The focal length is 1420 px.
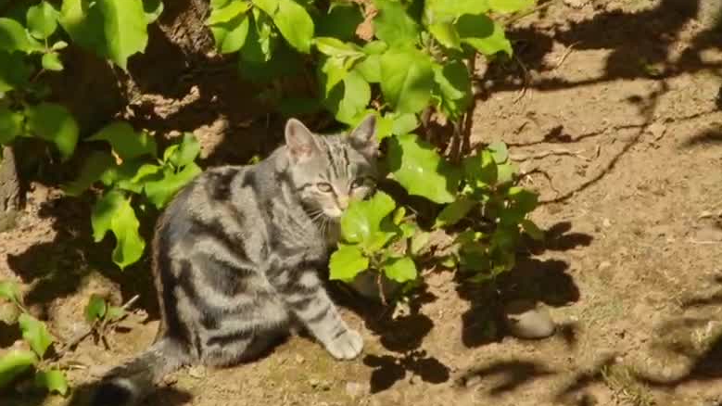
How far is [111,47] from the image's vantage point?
16.2 feet

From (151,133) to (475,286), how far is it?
1.60 meters

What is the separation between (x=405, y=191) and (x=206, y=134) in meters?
0.92

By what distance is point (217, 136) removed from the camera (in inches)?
241

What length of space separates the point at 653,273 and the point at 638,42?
1.41m

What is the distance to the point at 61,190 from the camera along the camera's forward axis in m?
5.82

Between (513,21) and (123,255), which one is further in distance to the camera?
(513,21)

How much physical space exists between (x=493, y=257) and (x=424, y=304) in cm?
34

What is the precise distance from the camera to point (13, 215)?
574cm

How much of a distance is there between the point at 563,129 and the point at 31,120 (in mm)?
2169

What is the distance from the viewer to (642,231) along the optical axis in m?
5.41

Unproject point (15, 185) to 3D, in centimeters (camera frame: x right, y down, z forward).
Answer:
(-137, -7, 569)

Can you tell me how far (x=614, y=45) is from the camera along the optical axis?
6.25 metres

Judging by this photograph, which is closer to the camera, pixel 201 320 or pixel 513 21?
pixel 201 320

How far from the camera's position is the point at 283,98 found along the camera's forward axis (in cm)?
590

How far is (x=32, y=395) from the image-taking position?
519 centimetres

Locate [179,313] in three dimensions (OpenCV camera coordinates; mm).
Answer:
(-661, 403, 5208)

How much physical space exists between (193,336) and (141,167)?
2.33 feet

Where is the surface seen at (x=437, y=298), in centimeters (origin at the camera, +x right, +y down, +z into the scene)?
(29, 36, 543)

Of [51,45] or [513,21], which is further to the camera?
[513,21]

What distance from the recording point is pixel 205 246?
5302 millimetres
